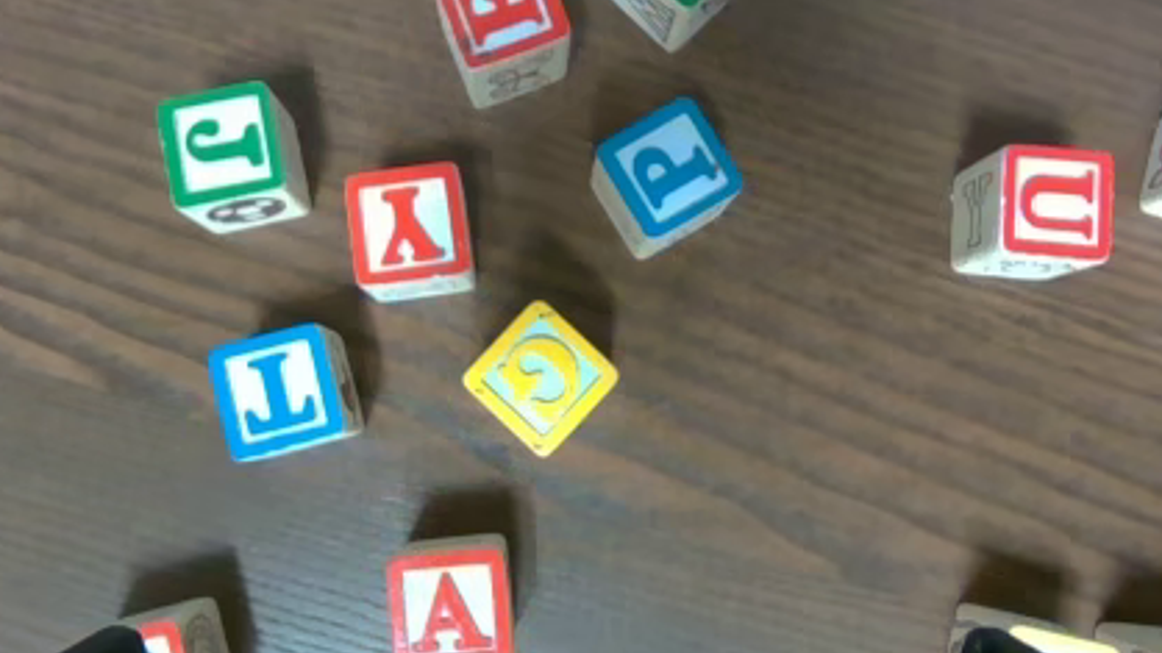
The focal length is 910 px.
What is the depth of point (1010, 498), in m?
0.264
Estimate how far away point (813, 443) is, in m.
0.264
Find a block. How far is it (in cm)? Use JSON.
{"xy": [540, 376], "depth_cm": 23.3}
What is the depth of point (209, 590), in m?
0.258
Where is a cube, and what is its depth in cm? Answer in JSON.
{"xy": [663, 165], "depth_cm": 23.8}
